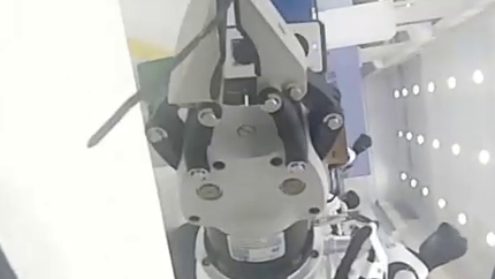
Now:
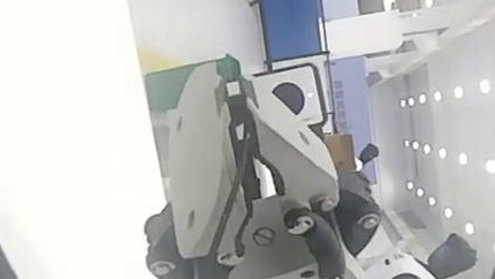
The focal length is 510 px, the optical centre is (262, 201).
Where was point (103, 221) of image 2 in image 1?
[94, 205]
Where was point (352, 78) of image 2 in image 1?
[346, 69]
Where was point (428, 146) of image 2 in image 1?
[422, 137]
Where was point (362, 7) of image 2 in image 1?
out of view
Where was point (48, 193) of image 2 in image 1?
[40, 175]
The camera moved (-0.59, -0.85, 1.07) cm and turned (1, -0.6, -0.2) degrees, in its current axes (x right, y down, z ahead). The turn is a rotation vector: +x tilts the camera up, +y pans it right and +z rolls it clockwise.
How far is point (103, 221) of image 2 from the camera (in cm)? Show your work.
Same point in image 1: (94, 205)
Lens distortion: small
With the camera's turn undone = (94, 205) rotated by (-1, 0.6, 0.2) degrees = (100, 213)
Disparity in y = 213 − 221 = -8 px, too small to triangulate
Estimated depth ≈ 53.2 cm
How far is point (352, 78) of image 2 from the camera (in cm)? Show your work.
Same point in image 1: (346, 69)
Lens distortion: small
With the camera's turn undone = (346, 69) rotated by (-1, 0.6, 0.2) degrees = (352, 79)
Disparity in y = 79 − 78 = 1 px, too small to triangulate
Estimated depth ≈ 634.8 cm
